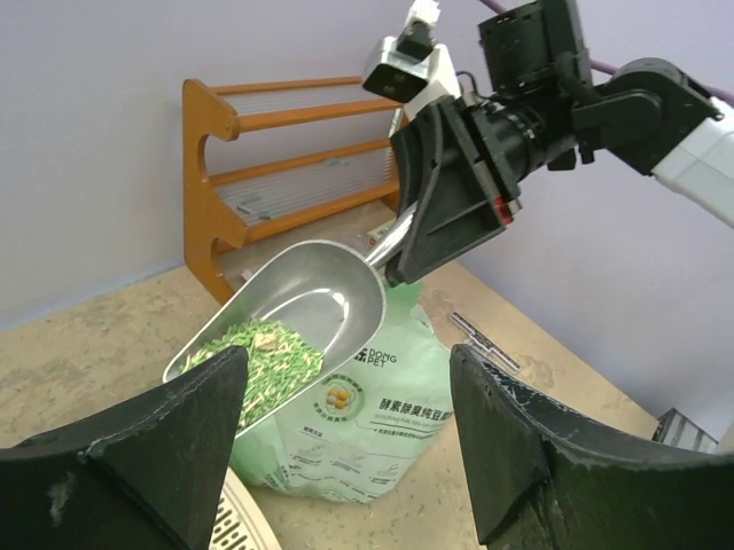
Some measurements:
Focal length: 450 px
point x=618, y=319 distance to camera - 77.8 cm
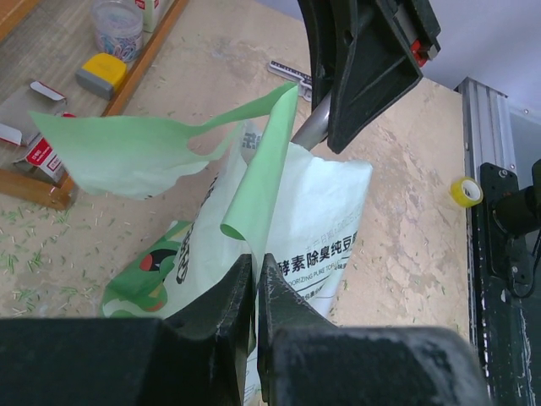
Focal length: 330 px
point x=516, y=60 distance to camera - 60.1 cm
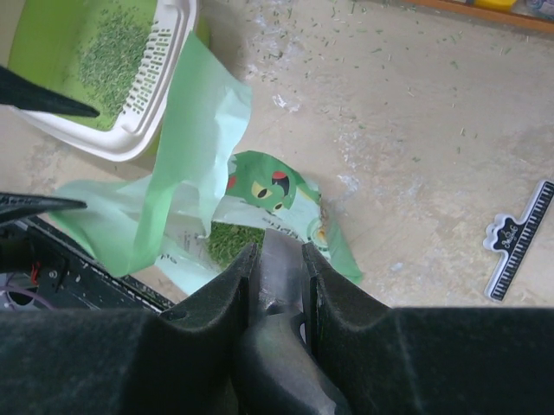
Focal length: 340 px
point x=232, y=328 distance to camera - 4.2 cm
